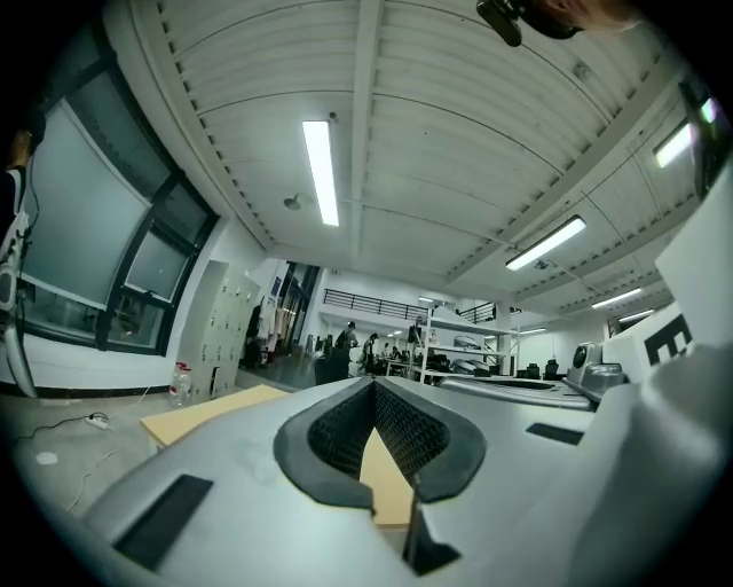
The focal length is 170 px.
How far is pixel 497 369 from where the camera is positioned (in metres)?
2.746

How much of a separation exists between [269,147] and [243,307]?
213.5cm

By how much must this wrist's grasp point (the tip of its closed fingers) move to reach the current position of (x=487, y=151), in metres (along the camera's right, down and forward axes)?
(0.983, -1.255, 0.964)

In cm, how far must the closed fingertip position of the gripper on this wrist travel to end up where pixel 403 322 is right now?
515.9

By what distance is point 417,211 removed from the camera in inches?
76.87

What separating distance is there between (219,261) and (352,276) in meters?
3.765

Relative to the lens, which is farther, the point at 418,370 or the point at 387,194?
the point at 418,370

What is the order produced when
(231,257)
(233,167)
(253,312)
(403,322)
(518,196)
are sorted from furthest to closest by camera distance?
(403,322) → (253,312) → (231,257) → (233,167) → (518,196)

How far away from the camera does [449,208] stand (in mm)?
1785

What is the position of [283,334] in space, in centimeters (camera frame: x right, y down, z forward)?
(-206.4, 98.9, 375.8)

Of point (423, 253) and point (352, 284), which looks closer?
point (423, 253)

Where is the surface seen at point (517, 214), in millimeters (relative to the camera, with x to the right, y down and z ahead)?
(1683, -894, 1559)

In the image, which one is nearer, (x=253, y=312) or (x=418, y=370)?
(x=418, y=370)

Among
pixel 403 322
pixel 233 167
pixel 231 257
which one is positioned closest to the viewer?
pixel 233 167

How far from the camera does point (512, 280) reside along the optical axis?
286.5 cm

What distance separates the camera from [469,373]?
2.465m

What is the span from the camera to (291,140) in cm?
127.2

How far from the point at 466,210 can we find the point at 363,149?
4.299 ft

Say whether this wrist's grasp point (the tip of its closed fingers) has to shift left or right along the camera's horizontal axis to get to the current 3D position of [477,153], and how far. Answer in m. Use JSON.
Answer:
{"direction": "right", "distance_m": 0.901}

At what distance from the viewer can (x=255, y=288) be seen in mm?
2482

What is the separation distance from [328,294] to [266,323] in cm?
228.3

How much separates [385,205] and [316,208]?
945 millimetres

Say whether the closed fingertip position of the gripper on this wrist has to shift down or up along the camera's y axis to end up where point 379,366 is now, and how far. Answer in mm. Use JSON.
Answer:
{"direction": "down", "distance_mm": 1721}

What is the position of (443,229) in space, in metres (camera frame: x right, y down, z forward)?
(0.961, -0.829, 2.140)

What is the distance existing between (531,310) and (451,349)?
300.7cm

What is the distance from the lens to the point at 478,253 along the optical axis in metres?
2.366

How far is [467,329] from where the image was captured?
282.3 centimetres
